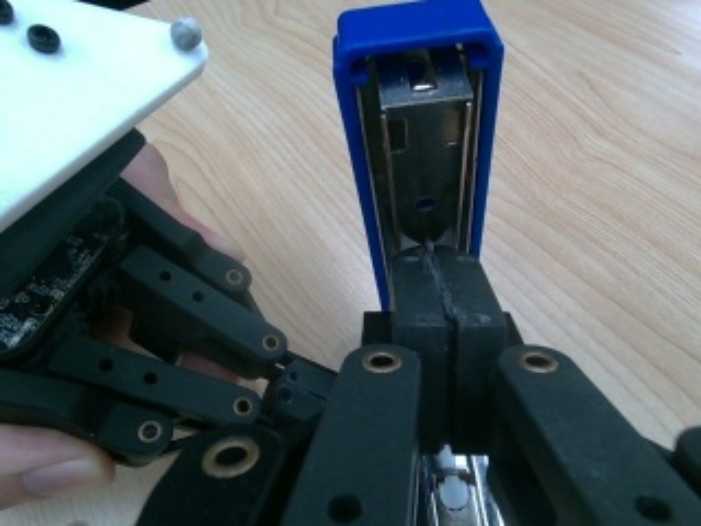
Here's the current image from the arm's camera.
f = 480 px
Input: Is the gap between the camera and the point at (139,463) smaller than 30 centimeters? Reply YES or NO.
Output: YES
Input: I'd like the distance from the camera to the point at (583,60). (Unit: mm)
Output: 272 millimeters
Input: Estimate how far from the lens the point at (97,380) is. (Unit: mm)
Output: 114 millimeters
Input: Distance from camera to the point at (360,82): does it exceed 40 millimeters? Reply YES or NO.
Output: YES
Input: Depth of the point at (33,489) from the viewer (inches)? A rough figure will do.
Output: 4 inches
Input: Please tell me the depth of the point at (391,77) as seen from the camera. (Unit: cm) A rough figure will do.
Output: 8 centimeters
